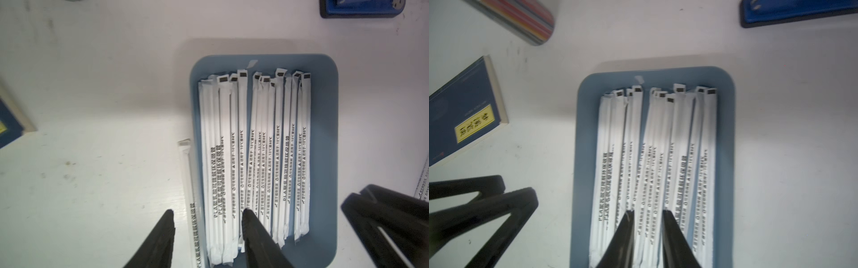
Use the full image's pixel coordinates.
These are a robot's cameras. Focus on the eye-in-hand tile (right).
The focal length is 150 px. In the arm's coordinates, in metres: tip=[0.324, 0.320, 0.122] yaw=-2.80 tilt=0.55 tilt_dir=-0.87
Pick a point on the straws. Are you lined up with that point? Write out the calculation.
Straws: at (656, 162)
Spot straight below the gripper: (660, 178)
Error right in the picture ≈ -0.005 m
Error up in the picture ≈ 0.020 m
Picture right, in the arm's axes = (cos(yaw), sin(yaw)) = (cos(-2.80), sin(-2.80)) = (-0.942, -0.335)
Picture up, in the arm's axes = (-sin(yaw), cos(yaw)) = (0.335, -0.942)
Move = error right * picture right + error up * picture up = -0.005 * (-0.942, -0.335) + 0.020 * (0.335, -0.942) = (0.011, -0.017) m
Goal = tip + move = (0.324, 0.320) + (0.011, -0.017) = (0.335, 0.303) m
Length of the move = sqrt(0.011^2 + (-0.017)^2) = 0.02025 m
Lined up (within 0.02 m)? 0.02025 >= 0.02, so no
